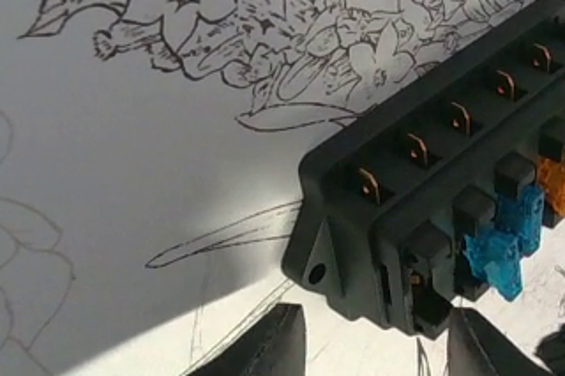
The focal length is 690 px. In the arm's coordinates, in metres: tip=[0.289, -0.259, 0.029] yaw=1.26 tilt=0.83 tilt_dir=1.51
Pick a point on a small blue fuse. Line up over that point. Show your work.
Small blue fuse: at (493, 249)
Spot straight below the gripper: (302, 281)
Offset right in the picture ≈ 0.031 m
Offset up in the picture ≈ 0.008 m
Picture right, in the arm's axes = (cos(yaw), sin(yaw)) = (cos(1.26), sin(1.26)) = (0.306, 0.952)
Picture up, in the arm's axes = (-sin(yaw), cos(yaw)) = (-0.952, 0.306)
Move = offset right * picture right + offset up * picture up = 0.031 * (0.306, 0.952) + 0.008 * (-0.952, 0.306) = (0.002, 0.032) m
Target = tip + move = (0.289, -0.259) + (0.002, 0.032) = (0.291, -0.227) m
Distance to move = sqrt(0.002^2 + 0.032^2) = 0.032 m
Lined up before moving (within 0.02 m)? 0.032 >= 0.02, so no
